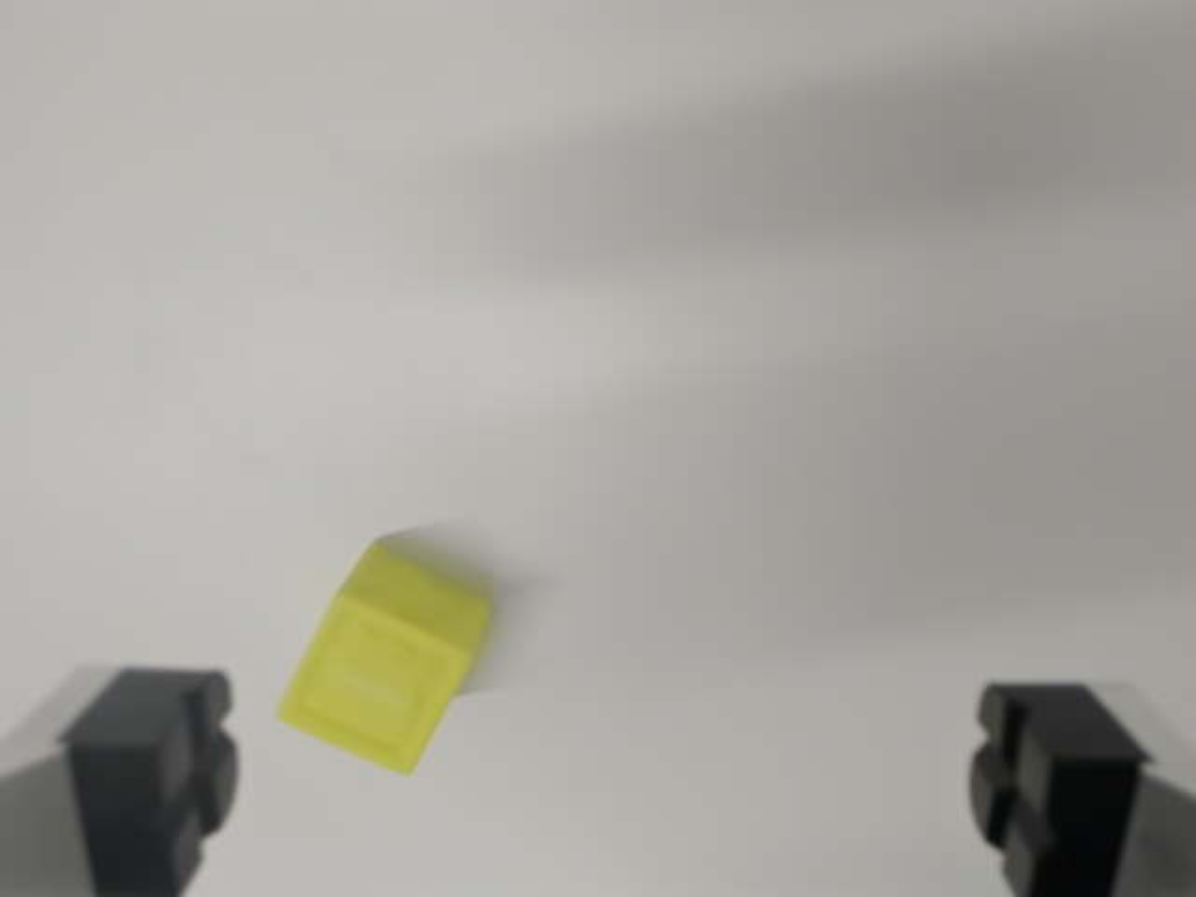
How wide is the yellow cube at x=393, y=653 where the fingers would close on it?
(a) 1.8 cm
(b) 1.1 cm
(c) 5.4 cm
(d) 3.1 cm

(c)

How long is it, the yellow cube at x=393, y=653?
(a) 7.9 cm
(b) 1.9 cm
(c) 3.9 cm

(a)

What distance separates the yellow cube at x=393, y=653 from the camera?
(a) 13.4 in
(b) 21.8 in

(a)

